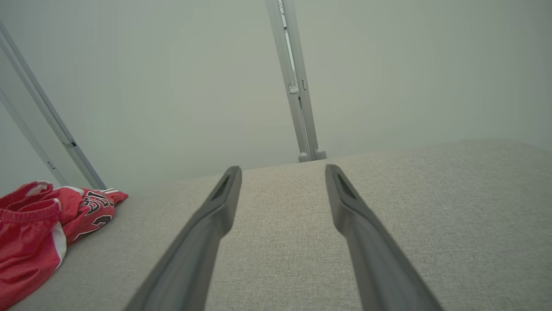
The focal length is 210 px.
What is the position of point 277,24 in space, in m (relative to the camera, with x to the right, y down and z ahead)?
(0.006, -0.387, 0.624)

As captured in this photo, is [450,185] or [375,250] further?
[450,185]

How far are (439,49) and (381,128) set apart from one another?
26.7 centimetres

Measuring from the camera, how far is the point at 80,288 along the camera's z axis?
0.285m

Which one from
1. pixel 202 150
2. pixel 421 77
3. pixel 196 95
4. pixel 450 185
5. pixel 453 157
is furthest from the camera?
pixel 202 150

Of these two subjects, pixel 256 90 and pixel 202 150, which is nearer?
pixel 256 90

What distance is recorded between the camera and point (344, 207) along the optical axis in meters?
0.085

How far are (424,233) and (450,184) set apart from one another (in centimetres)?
10.8

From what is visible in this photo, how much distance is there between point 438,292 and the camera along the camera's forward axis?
179 millimetres

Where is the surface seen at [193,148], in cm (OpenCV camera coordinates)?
(-31.5, -2.7, 81.8)

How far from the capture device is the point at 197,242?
0.070 m

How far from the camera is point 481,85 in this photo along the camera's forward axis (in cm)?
60.6

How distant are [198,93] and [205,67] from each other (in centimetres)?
9.3

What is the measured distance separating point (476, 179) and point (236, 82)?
0.644m

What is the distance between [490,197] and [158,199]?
0.564 meters

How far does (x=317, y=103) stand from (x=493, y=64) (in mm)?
512

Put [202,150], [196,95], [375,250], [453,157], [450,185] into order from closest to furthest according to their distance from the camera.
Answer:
[375,250] < [450,185] < [453,157] < [196,95] < [202,150]

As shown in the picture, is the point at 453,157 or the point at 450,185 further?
the point at 453,157

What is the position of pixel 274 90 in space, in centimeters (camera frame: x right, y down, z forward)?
(-0.1, -21.5, 69.9)

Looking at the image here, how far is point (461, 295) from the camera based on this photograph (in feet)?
0.565

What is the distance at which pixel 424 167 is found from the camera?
1.107 feet

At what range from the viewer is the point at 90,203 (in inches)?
15.52

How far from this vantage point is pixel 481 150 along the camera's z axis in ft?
1.135
